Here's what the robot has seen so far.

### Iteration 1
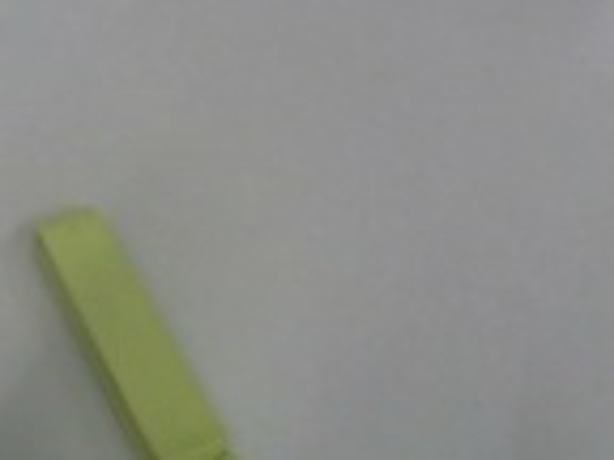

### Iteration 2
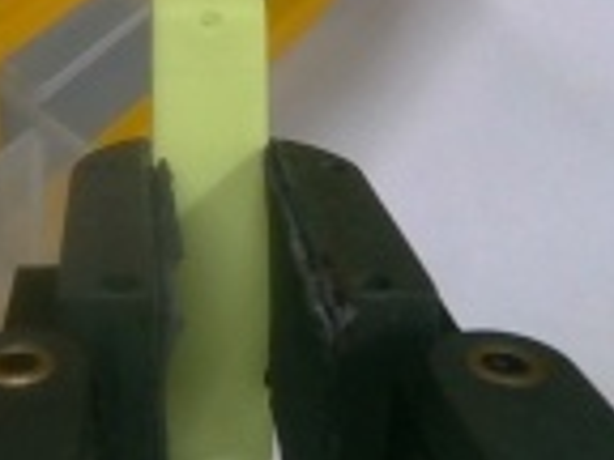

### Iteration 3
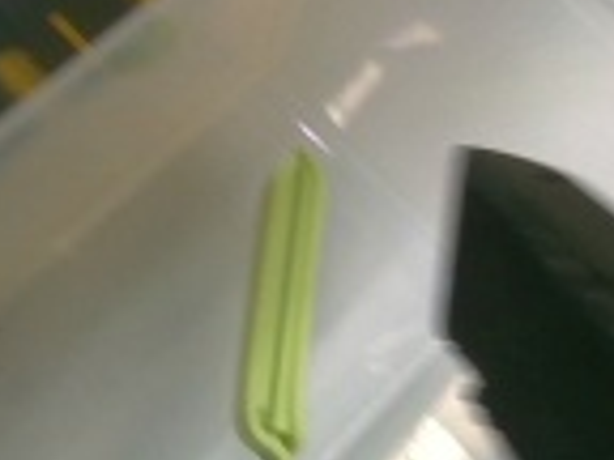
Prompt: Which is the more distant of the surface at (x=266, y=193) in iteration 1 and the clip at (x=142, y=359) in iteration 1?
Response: The surface at (x=266, y=193) in iteration 1

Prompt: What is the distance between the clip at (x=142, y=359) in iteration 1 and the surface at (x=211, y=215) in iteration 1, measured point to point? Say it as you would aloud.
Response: Forty-four millimetres

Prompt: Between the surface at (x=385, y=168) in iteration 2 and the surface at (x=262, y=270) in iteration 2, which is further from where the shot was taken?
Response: The surface at (x=385, y=168) in iteration 2

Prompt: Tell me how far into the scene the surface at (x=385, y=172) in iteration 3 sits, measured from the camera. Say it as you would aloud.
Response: Two hundred twenty-five millimetres

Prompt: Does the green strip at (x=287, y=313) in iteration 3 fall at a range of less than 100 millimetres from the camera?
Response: No

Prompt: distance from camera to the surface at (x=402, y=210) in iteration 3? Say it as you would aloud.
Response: Two hundred twenty-three millimetres

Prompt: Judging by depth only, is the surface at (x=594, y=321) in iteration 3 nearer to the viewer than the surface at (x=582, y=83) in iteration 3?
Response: Yes

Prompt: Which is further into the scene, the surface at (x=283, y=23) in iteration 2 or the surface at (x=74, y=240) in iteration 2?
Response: The surface at (x=283, y=23) in iteration 2

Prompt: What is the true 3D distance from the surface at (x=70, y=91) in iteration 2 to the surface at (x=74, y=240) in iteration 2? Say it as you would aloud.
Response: Two hundred seven millimetres

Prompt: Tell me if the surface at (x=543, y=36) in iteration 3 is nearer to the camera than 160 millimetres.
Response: No

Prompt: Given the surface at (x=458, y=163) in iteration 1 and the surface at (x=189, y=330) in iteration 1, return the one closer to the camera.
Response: The surface at (x=189, y=330) in iteration 1

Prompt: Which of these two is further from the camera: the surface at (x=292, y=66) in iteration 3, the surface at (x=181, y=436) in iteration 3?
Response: The surface at (x=292, y=66) in iteration 3

